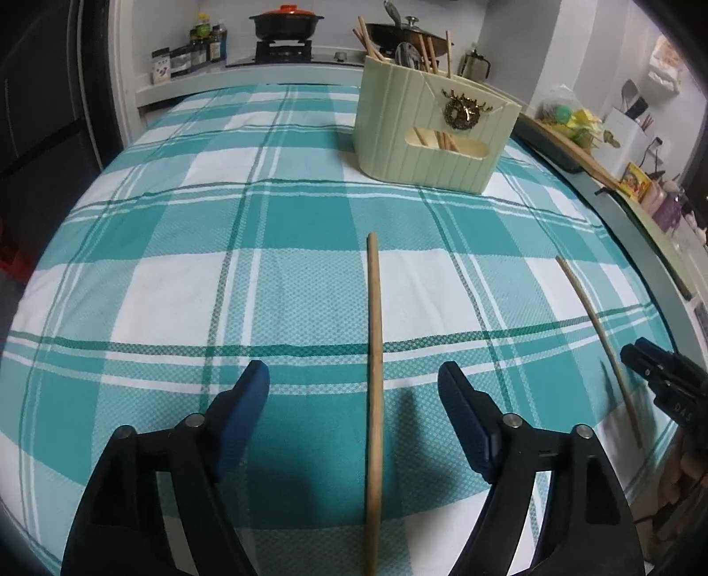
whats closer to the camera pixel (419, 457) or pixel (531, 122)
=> Pixel (419, 457).
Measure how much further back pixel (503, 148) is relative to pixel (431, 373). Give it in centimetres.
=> 8.9 cm.
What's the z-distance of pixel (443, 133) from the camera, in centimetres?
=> 23.2 cm.
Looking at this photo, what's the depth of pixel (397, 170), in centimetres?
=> 25.6 cm.
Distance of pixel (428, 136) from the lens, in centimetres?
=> 23.4 cm.
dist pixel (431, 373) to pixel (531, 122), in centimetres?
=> 71.0 cm.
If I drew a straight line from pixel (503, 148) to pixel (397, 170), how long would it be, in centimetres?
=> 12.7 cm.
